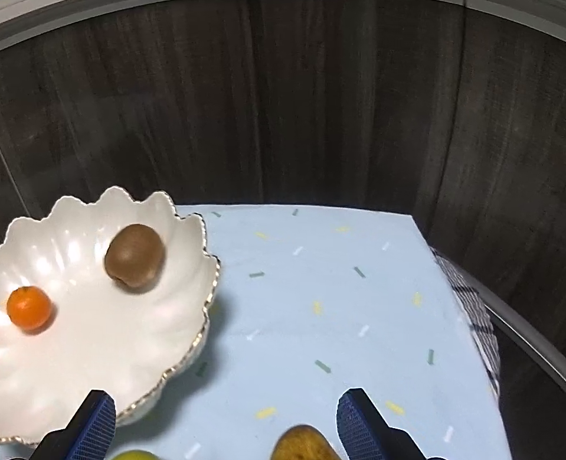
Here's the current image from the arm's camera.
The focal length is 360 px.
**Question:** How far away from the viewer does point [461, 264] sit? Answer in mm. Number only.
**Answer:** 429

**Question:** How far away from the viewer does point [324, 274] sit? Answer in mm. Number only.
**Answer:** 356

**Question:** How far away from the viewer does point [82, 42] sit? Answer in mm. Number only.
**Answer:** 413

